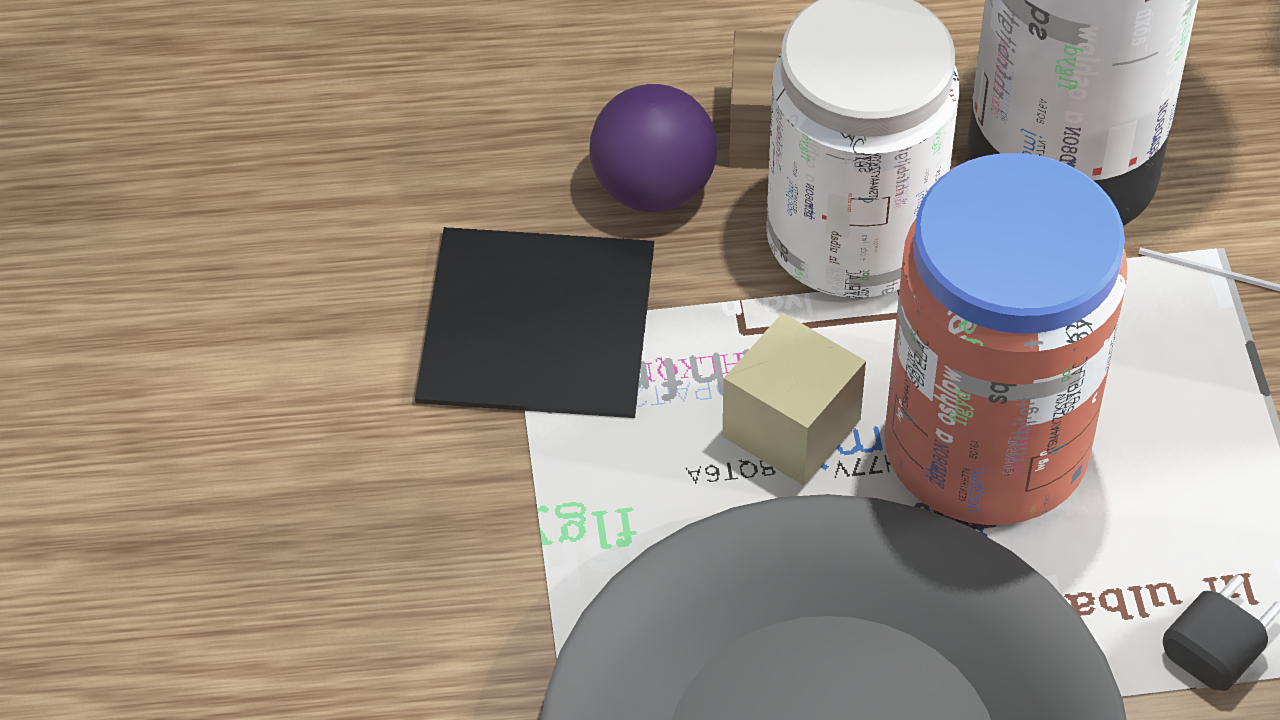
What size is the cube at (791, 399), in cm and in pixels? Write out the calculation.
Physical size: about 5.8 cm
Edge pixels: (757, 456), (828, 339)
Size in the image = sqrt((828 - 757)^2 + (456 - 339)^2) = 137 px
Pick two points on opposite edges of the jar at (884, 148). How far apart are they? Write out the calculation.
Physical size: about 7.5 cm
Edge pixels: (770, 144), (951, 151)
Size in the image = sqrt((951 - 770)^2 + (151 - 144)^2) = 181 px
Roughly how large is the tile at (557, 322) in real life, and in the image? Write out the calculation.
Physical size: about 9.4 cm
Edge pixels: (429, 314), (644, 329)
Size in the image = sqrt((644 - 429)^2 + (329 - 314)^2) = 216 px
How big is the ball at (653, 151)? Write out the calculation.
Physical size: about 5.5 cm
Edge pixels: (653, 84), (653, 211)
Size in the image = 211 - 84 = 127 px
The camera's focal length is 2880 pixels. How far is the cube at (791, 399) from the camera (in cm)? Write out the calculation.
Depth = focal length * physical size / size in the image = 2880 * 5.8 / 137 = 121.9 cm
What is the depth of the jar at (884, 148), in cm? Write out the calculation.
Depth = focal length * physical size / size in the image = 2880 * 7.5 / 181 = 119.3 cm
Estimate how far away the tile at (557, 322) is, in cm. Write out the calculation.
Depth = focal length * physical size / size in the image = 2880 * 9.4 / 216 = 125.3 cm
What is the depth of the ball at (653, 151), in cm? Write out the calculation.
Depth = focal length * physical size / size in the image = 2880 * 5.5 / 127 = 124.7 cm
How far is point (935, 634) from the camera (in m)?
1.151
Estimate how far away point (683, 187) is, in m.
1.258
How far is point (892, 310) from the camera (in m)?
1.254
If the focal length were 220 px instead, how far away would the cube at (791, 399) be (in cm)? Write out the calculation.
Depth = focal length * physical size / size in the image = 220 * 5.8 / 137 = 9.3 cm
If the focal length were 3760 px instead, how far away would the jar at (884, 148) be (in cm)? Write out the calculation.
Depth = focal length * physical size / size in the image = 3760 * 7.5 / 181 = 155.8 cm
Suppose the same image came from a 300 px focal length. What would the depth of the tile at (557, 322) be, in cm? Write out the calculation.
Depth = focal length * physical size / size in the image = 300 * 9.4 / 216 = 13.1 cm
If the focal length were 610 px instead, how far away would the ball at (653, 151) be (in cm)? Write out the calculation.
Depth = focal length * physical size / size in the image = 610 * 5.5 / 127 = 26.4 cm
